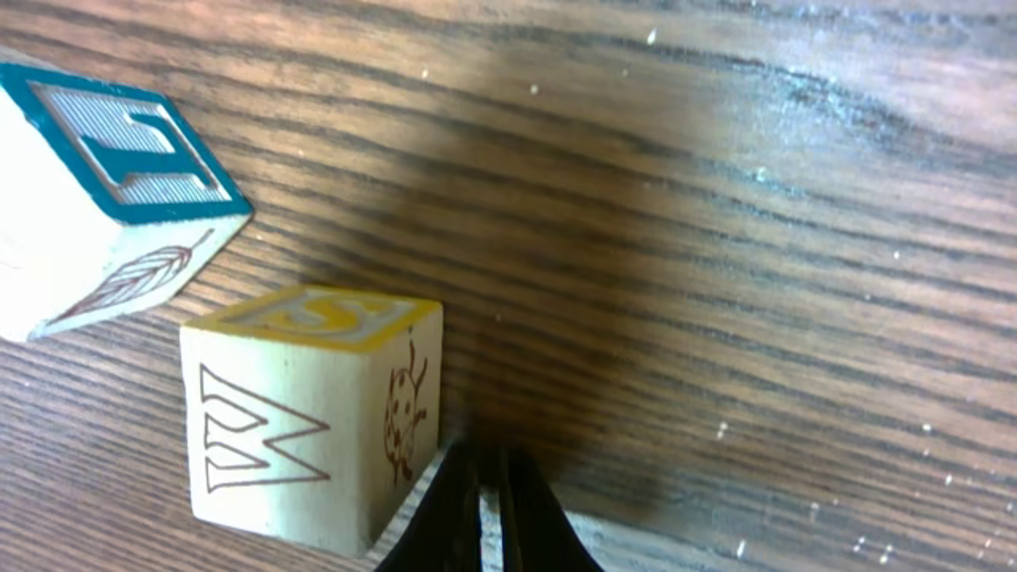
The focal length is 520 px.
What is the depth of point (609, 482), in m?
0.094
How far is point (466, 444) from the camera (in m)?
0.099
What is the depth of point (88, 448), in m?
0.122
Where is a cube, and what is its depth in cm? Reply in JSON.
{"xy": [312, 363], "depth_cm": 6.6}
